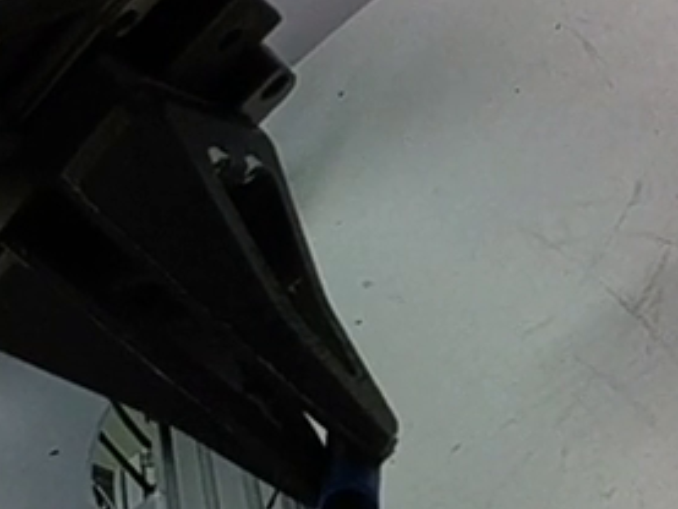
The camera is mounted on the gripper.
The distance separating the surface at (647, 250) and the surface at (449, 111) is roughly 7.1 inches.
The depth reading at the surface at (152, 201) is 5.5 inches.
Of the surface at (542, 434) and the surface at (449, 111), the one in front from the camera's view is the surface at (542, 434).
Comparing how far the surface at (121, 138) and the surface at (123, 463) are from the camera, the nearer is the surface at (121, 138).
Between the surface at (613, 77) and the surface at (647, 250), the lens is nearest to the surface at (647, 250).
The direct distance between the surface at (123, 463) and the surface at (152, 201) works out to 16.6 inches.
